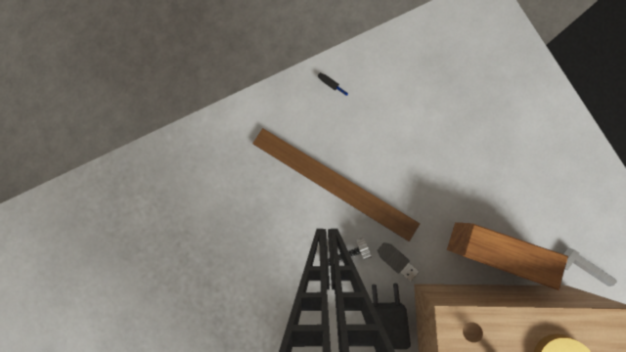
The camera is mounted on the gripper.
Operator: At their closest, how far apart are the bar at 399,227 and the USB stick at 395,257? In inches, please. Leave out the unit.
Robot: 0.4
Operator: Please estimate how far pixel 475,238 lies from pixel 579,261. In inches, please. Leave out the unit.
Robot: 4.0
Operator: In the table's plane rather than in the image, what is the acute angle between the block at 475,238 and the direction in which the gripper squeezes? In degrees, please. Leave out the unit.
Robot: 20
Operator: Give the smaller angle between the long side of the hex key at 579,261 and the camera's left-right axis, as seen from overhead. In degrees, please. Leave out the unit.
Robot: 37
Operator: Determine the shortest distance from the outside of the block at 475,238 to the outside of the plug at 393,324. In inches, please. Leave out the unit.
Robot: 2.1
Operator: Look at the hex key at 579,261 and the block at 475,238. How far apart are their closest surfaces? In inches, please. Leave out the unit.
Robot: 0.7
